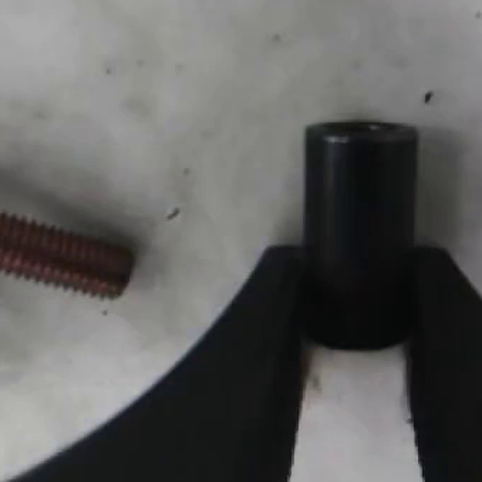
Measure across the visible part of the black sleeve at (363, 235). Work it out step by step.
Actual size ≈ 1.7 cm
Opposite edges: (303, 234), (414, 236)
Apparent size = sqrt((414 - 303)^2 + (236 - 234)^2) = 111 px
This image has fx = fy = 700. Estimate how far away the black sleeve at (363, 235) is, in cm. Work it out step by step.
Depth = focal length * actual size / apparent size = 700 * 1.7 / 111 = 10.7 cm
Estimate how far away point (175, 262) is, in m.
0.120
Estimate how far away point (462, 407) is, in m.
0.079
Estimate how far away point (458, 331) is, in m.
0.094
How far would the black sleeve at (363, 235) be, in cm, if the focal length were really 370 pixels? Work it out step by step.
Depth = focal length * actual size / apparent size = 370 * 1.7 / 111 = 5.7 cm
